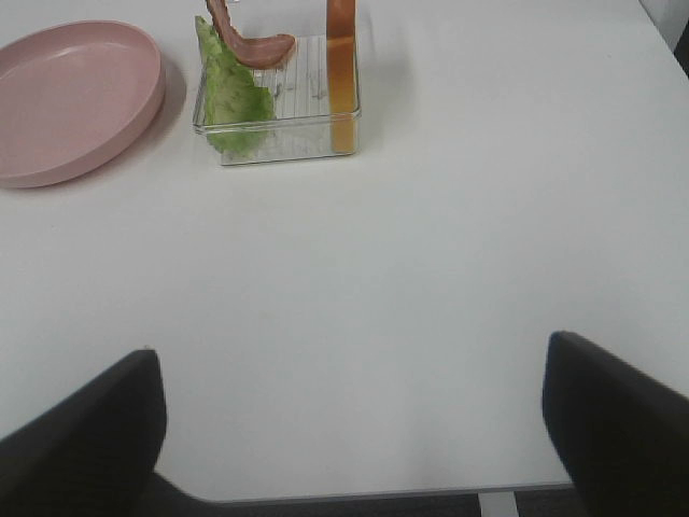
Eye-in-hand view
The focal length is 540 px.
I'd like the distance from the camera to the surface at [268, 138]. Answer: Depth: 16.7in.
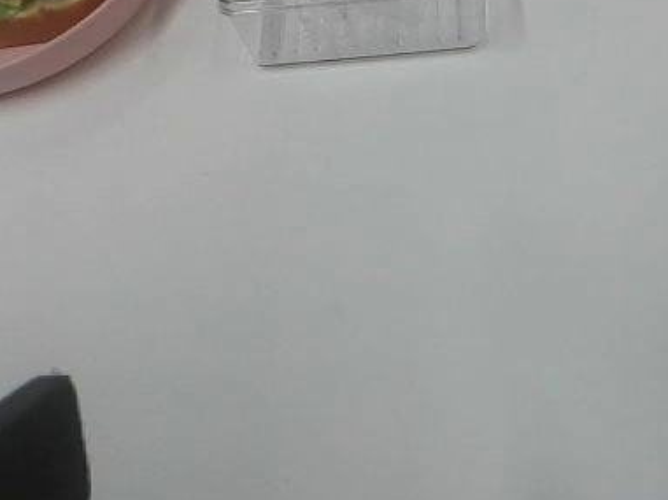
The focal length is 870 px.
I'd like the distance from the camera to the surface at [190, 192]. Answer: Depth: 16.5in.
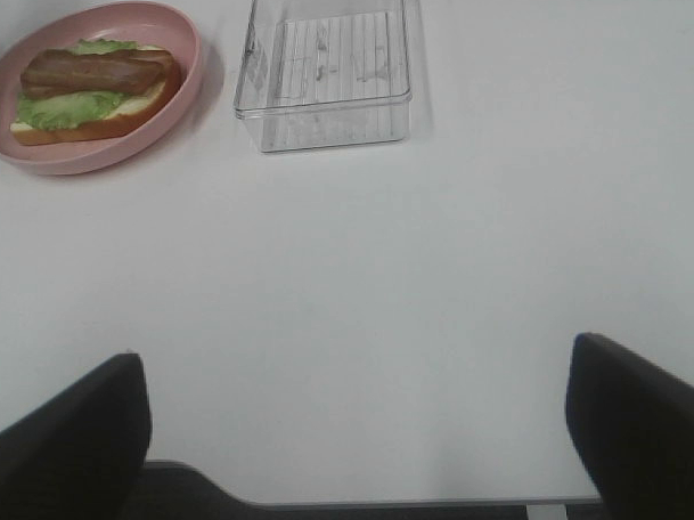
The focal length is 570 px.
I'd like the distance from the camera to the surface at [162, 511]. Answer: Depth: 12.6in.
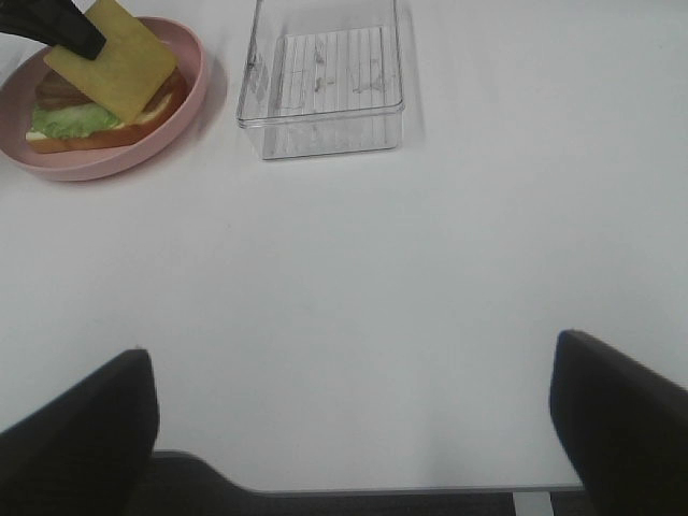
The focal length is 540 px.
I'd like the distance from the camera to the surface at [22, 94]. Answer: Depth: 20.5in.
